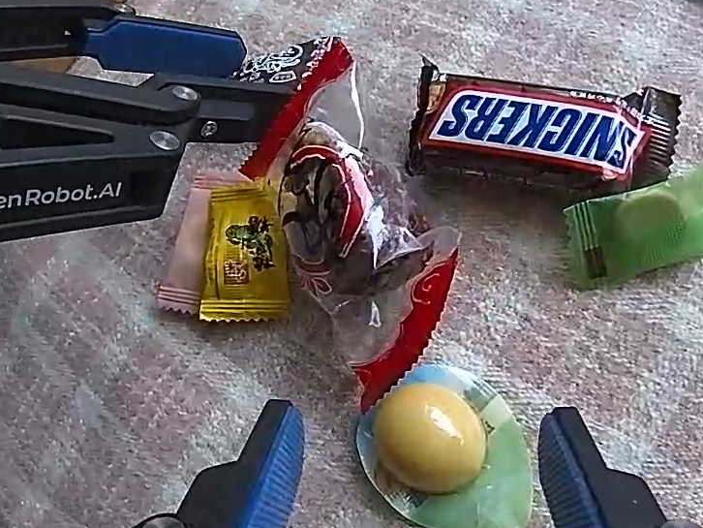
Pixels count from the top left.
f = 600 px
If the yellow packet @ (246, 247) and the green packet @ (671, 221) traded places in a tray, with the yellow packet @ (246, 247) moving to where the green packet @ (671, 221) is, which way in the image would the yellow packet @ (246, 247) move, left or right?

Right.

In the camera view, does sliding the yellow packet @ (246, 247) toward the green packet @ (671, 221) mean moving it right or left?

Right.

